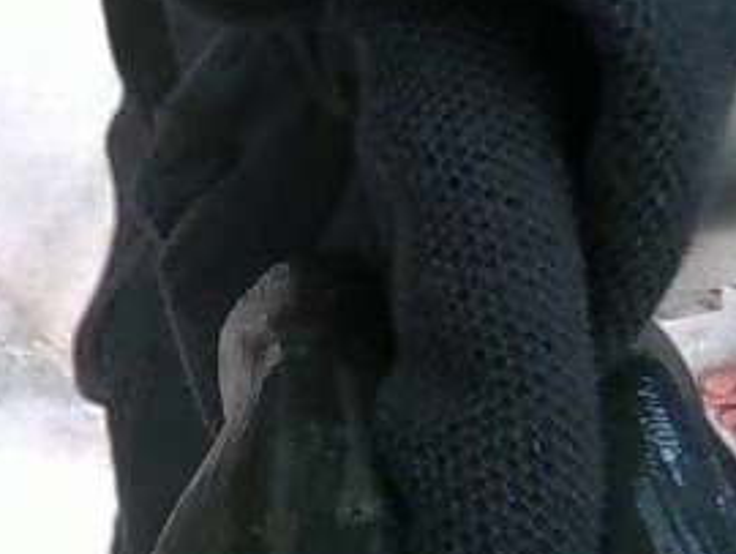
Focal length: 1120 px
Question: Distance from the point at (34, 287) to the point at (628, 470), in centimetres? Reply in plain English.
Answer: The real-world distance between the point at (628, 470) and the point at (34, 287) is approximately 94 centimetres.

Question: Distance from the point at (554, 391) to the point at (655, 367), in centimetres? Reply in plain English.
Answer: The real-world distance between the point at (655, 367) and the point at (554, 391) is approximately 1 centimetre.

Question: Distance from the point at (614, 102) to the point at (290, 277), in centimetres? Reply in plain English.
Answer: The real-world distance between the point at (290, 277) and the point at (614, 102) is approximately 3 centimetres.

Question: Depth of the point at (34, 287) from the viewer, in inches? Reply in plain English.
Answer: The estimated depth of the point at (34, 287) from the camera is 37 inches.

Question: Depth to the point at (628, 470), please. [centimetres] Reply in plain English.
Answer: Seen from the camera, the point at (628, 470) lies at a depth of 6 centimetres.

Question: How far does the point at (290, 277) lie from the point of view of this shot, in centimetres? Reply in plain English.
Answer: Seen from the camera, the point at (290, 277) lies at a depth of 8 centimetres.

